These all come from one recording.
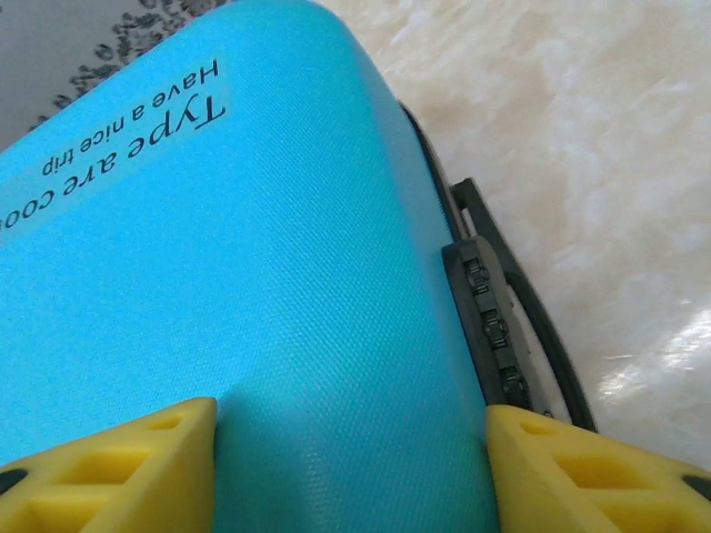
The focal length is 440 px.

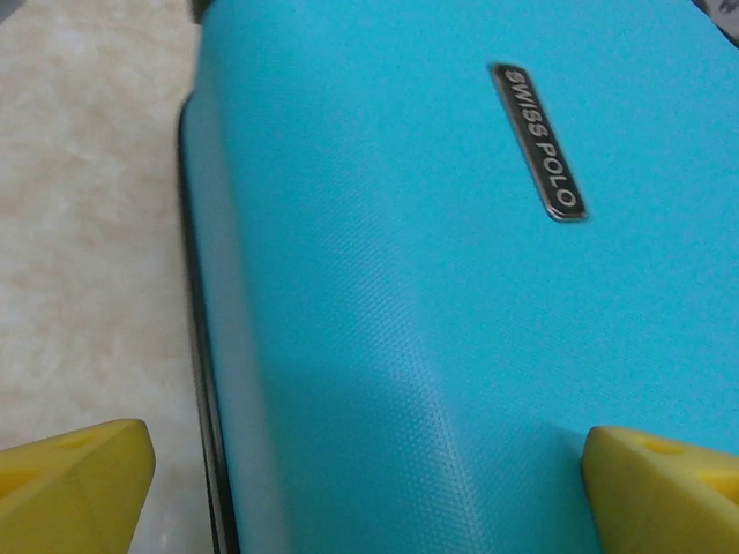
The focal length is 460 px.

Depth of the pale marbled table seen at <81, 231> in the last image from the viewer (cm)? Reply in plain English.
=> About 29.0 centimetres from the camera.
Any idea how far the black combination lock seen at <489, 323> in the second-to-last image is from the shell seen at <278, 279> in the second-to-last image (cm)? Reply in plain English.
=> It comes to 5.8 centimetres.
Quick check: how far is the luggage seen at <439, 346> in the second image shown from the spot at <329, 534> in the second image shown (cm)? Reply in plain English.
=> Estimated: 4.4 centimetres.
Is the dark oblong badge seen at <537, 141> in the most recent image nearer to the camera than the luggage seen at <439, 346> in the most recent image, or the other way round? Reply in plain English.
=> The luggage is nearer the lens.
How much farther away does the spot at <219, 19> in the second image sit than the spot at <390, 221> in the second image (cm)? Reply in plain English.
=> Around 3.4 centimetres deeper.
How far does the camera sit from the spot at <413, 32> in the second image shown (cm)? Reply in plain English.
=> About 14.5 centimetres.
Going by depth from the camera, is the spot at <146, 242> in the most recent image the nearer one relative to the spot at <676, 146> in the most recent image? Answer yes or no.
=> no
